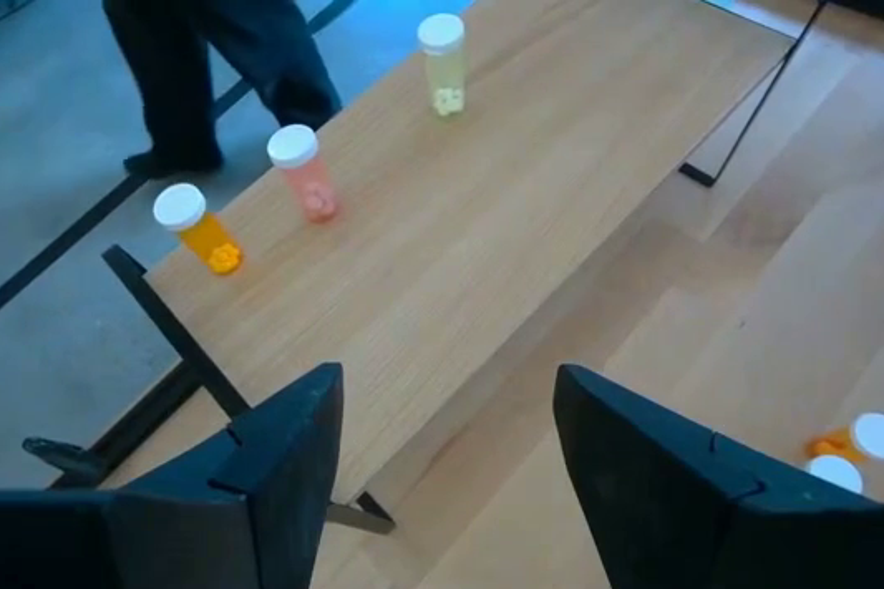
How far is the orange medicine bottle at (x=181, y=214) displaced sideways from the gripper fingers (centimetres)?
12.4 left
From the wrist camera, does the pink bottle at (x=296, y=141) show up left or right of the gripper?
left
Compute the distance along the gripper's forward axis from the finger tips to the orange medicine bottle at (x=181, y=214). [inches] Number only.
7.2
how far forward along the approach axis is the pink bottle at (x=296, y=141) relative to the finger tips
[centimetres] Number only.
20.4
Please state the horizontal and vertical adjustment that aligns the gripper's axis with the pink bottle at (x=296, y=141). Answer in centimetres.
6.5 left, 3.9 up
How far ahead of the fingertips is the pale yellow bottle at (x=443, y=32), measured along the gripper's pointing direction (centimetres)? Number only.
24.6
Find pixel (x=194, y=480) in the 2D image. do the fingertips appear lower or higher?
higher
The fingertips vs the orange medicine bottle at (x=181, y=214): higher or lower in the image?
lower
